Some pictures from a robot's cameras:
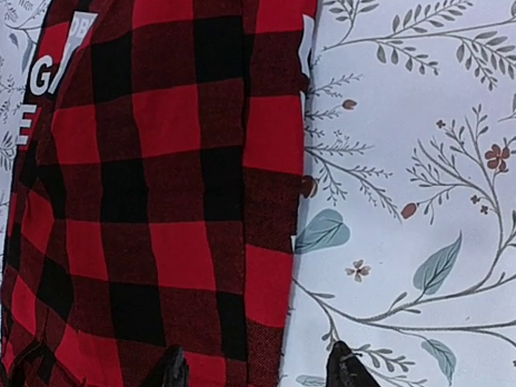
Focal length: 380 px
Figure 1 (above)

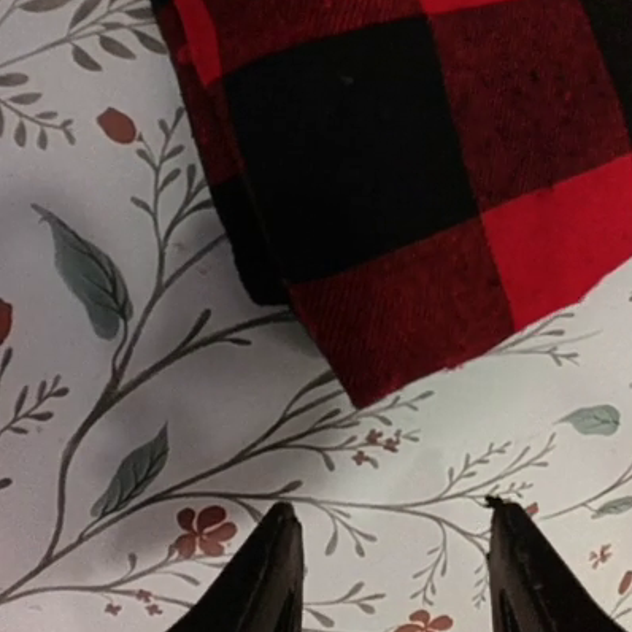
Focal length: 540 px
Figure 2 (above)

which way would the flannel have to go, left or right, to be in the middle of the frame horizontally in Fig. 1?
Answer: right
